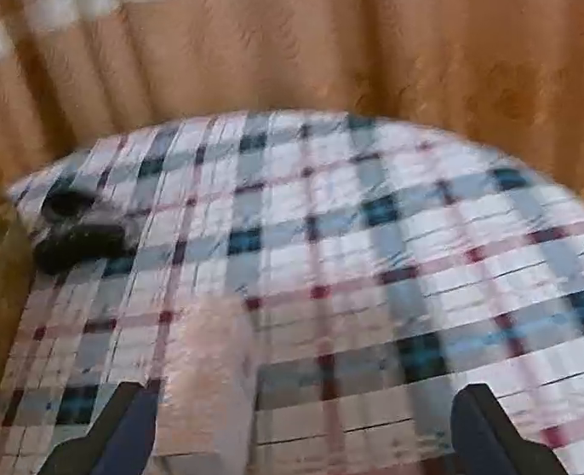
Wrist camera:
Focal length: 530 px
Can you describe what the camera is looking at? The view shows a table covered with a plaid cloth in white, blue and dark red, with a brownish curtain-like backdrop behind it. A pale upright block-shaped object stands near the front, and a dark object lies at the left. The tips of two dark gripper fingers show at the bottom edge.
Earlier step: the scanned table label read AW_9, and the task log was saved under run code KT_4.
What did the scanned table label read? The scanned table label read AW_9.
How far is the point at 409,182 from me, looking through this camera (mm)? Digits only. 313
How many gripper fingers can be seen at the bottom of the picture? Two fingers
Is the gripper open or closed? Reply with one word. Open
